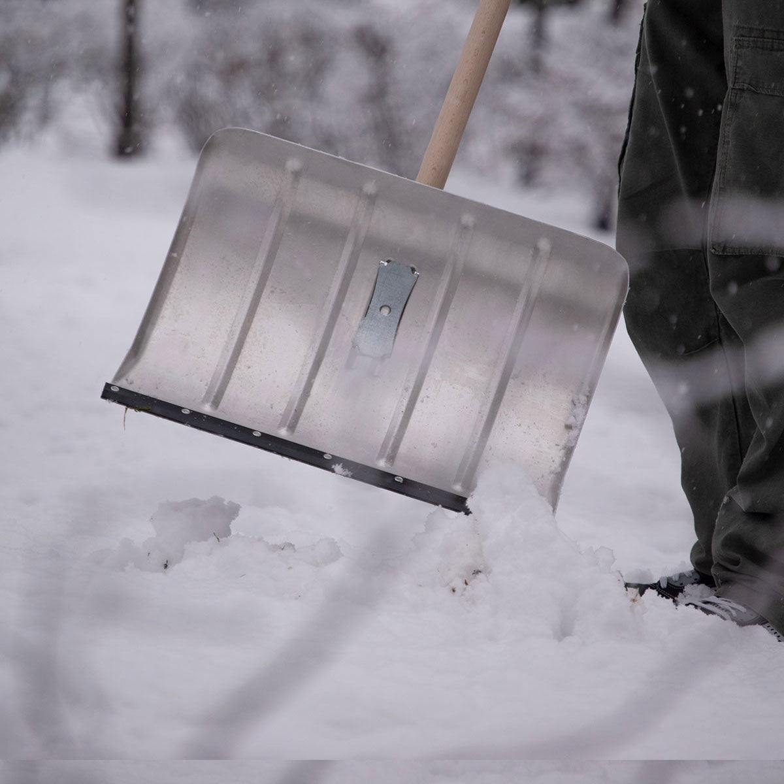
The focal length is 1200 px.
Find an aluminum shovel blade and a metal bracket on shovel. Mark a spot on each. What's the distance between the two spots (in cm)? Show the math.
Aluminum shovel blade: pixel (370, 325), depth ≈ 128.6 cm
Metal bracket on shovel: pixel (385, 310), depth ≈ 128.6 cm
Offset across the image ≈ 2.3 cm
Depth offset = 128.6 − 128.6 = 0.0 cm
Total distance = √(offset across the image² + depth offset²) = √(2.3² + 0.0²) = 2.3 cm
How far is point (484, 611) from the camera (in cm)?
110.6
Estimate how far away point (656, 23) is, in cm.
140.4
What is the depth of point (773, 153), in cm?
120.6
